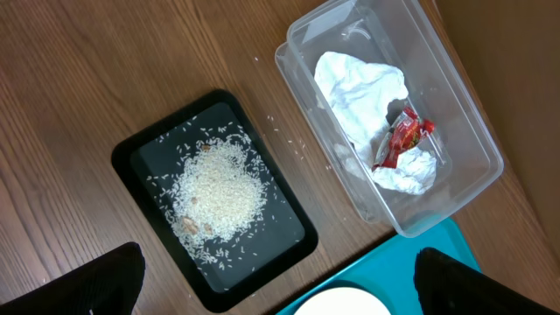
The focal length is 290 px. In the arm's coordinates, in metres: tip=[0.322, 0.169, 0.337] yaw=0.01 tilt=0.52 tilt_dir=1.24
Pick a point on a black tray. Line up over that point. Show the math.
Black tray: at (146, 156)
Spot straight below the gripper: (236, 188)
Gap right in the image ≈ -0.130 m
Gap up in the image ≈ 0.046 m
Image right, in the arm's axes = (cos(yaw), sin(yaw)) = (cos(0.01), sin(0.01)) = (1.000, 0.010)
Image up, in the arm's axes = (-sin(yaw), cos(yaw)) = (-0.010, 1.000)
Move = gap right × image right + gap up × image up = -0.130 × (1.000, 0.010) + 0.046 × (-0.010, 1.000) = (-0.130, 0.045) m
New position = tip + move = (0.322, 0.169) + (-0.130, 0.045) = (0.192, 0.214) m
Distance to move = √((-0.130)² + 0.045²) = 0.138 m
Already lined up (within 0.02 m)? 0.138 ≥ 0.02, so no
